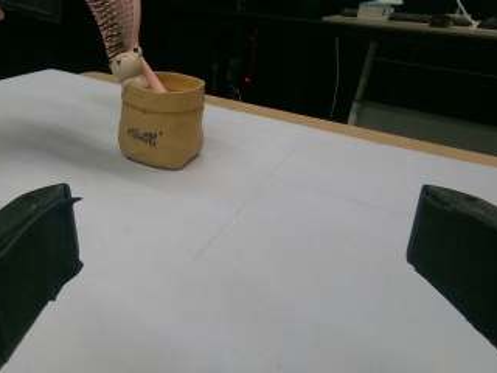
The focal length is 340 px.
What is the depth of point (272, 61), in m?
1.809
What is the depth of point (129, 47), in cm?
29.9
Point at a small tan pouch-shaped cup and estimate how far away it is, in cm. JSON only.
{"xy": [160, 128], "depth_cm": 30.1}
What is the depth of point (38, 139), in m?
0.375
